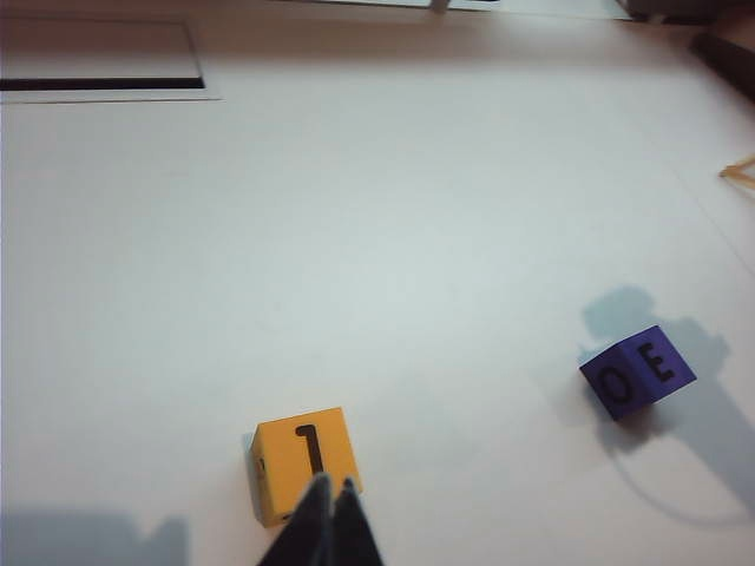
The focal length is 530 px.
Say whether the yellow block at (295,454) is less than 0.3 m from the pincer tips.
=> Yes
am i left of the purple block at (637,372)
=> Yes
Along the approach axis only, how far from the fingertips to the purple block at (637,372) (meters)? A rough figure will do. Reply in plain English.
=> The fingertips would come level with the purple block at (637,372) after a forward move of 0.27 m.
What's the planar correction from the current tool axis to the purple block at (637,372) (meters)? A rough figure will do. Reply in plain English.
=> The alignment correction needed for the purple block at (637,372) in the gripper's frame is 0.20 m to the right and 0.18 m down.
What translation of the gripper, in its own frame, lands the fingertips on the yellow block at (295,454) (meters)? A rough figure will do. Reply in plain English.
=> Using the gripper's own axes, the move from the fingertips to the yellow block at (295,454) is 0.05 m to the left, 0.16 m down and 0.16 m forward.
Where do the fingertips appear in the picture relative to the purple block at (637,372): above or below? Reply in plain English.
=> In the picture, the fingertips are below the purple block at (637,372).
